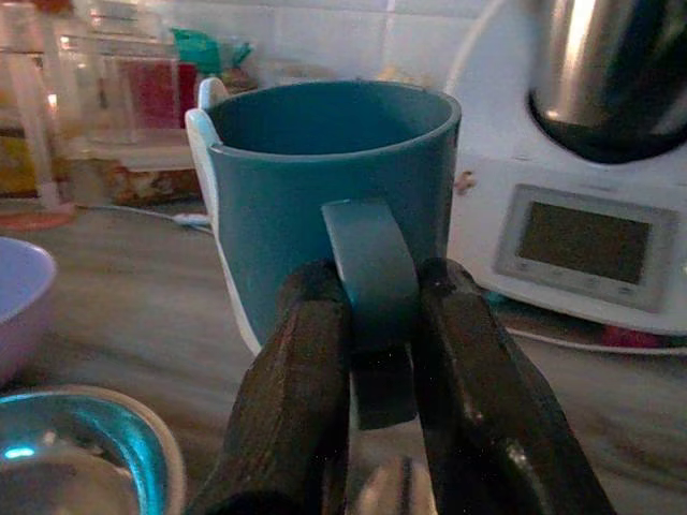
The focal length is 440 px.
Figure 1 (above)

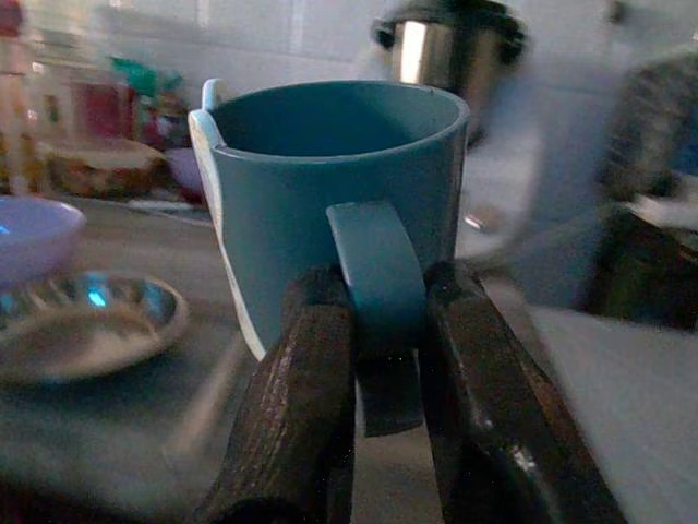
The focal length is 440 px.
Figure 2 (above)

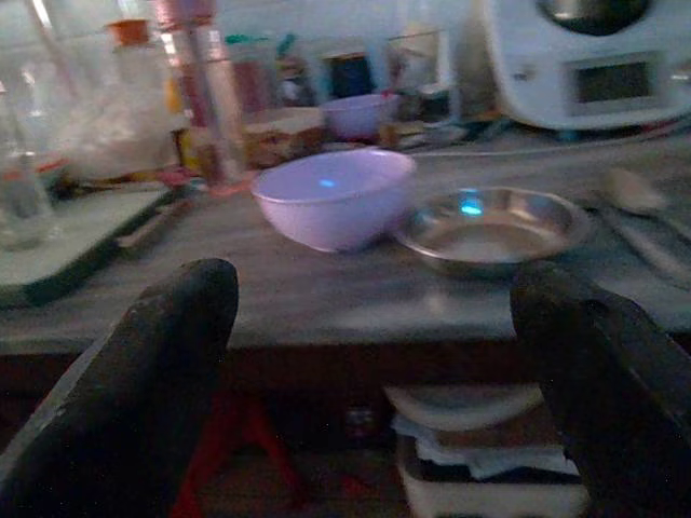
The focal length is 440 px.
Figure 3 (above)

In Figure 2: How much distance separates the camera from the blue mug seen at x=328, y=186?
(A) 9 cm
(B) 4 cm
A
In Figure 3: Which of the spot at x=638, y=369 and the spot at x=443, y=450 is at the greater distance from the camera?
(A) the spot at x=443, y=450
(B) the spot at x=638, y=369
A
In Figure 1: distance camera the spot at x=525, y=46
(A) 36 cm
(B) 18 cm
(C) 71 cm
A
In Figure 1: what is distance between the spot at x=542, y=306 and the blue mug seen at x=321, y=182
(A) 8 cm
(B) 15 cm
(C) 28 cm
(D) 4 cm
C
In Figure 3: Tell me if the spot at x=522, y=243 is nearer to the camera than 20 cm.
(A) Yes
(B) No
B
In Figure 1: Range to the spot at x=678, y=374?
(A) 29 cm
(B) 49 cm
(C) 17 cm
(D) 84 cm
A
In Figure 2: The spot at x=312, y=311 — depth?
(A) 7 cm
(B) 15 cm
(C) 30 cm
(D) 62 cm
A
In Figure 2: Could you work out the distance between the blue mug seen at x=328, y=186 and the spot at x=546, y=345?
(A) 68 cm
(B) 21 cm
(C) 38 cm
C
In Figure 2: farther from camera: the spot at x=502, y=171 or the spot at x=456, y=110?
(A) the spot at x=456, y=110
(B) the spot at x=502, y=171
B
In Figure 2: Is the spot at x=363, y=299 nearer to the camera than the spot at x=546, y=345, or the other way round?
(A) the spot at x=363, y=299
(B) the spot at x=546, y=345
A
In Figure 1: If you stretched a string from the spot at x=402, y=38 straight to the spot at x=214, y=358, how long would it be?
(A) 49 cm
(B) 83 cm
A
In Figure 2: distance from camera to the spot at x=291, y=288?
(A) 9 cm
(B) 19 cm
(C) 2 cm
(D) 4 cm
A
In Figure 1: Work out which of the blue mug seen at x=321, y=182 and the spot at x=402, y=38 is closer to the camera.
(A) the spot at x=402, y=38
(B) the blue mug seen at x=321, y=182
B
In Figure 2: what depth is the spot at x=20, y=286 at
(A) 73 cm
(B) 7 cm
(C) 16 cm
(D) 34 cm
D
